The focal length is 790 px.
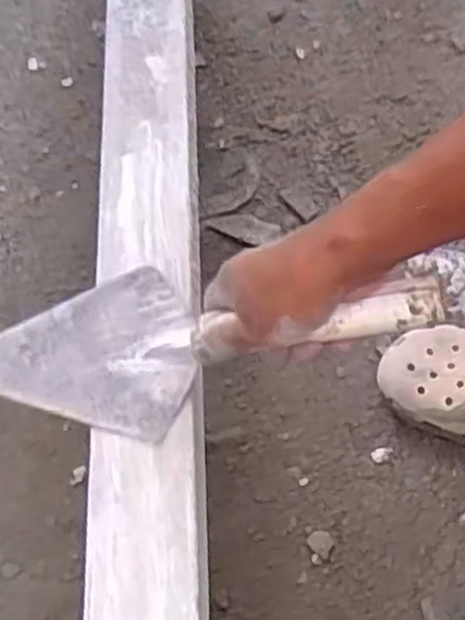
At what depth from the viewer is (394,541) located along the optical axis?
0.721 m

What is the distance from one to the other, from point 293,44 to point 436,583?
0.672 metres

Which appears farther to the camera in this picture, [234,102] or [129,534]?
[234,102]

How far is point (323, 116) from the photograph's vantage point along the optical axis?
954mm

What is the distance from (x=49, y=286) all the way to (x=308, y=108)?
1.216ft

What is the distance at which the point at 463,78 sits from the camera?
3.061ft

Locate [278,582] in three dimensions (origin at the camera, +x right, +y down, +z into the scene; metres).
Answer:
(0.043, 0.253, 0.724)

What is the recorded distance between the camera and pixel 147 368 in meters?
0.597

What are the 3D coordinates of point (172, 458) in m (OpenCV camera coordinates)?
(-0.042, 0.107, 0.572)

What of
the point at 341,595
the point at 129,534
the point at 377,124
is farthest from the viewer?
the point at 377,124

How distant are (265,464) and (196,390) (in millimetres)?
216

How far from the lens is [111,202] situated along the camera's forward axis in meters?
0.693

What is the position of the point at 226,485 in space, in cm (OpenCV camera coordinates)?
(-0.4, 17.1, 77.0)

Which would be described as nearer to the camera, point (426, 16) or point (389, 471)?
point (389, 471)

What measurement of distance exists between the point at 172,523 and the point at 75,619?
272 mm

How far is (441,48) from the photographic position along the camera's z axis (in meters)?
0.953

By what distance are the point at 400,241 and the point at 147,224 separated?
293mm

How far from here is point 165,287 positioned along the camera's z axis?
61.0 cm

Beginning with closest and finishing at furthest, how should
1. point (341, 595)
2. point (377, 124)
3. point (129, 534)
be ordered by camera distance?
point (129, 534) → point (341, 595) → point (377, 124)

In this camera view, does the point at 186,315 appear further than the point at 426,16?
No

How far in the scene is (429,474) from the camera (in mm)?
744

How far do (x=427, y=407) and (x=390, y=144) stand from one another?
34.4 centimetres

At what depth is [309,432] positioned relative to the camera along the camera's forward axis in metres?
0.780
